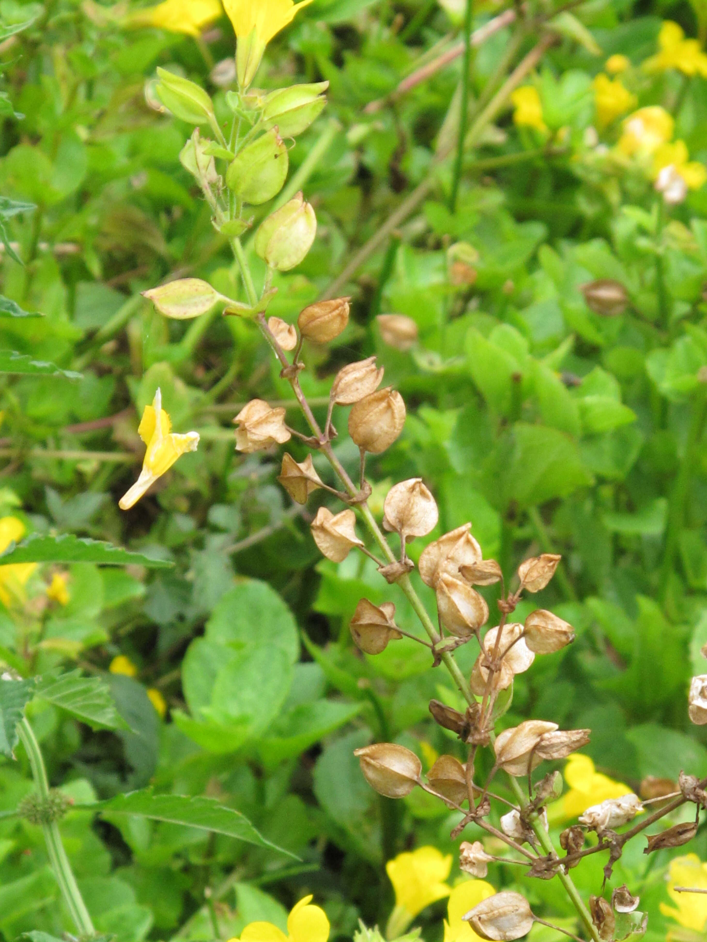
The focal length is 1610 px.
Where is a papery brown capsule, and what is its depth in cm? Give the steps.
Pixel: (377, 420)
Opposite edges: (361, 449), (394, 389)
Apparent span = √((394 - 361)² + (449 - 389)²) = 68 px
Physical span ≈ 1.6 cm
Distance from the camera = focal length · physical span / apparent span = 1610 · 1.6 / 68 = 37.9 cm
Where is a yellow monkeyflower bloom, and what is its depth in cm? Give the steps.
Pixel: (158, 449)
Opposite edges: (128, 510), (161, 394)
Apparent span = √((161 - 128)² + (510 - 394)²) = 121 px
Physical span ≈ 2.5 cm
Distance from the camera = focal length · physical span / apparent span = 1610 · 2.5 / 121 = 33.3 cm
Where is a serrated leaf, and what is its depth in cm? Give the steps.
Pixel: (187, 815)
Opposite edges: (85, 805), (298, 858)
Apparent span = √((298 - 85)² + (858 - 805)²) = 219 px
Physical span ≈ 5.7 cm
Distance from the camera = focal length · physical span / apparent span = 1610 · 5.7 / 219 = 41.9 cm
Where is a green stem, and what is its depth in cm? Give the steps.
Pixel: (55, 837)
Opposite edges: (23, 718), (83, 934)
Apparent span = √((83 - 23)² + (934 - 718)²) = 224 px
Physical span ≈ 6.1 cm
Distance from the camera = focal length · physical span / apparent span = 1610 · 6.1 / 224 = 43.8 cm
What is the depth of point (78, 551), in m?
0.392
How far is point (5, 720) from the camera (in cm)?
37.1
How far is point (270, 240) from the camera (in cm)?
36.7
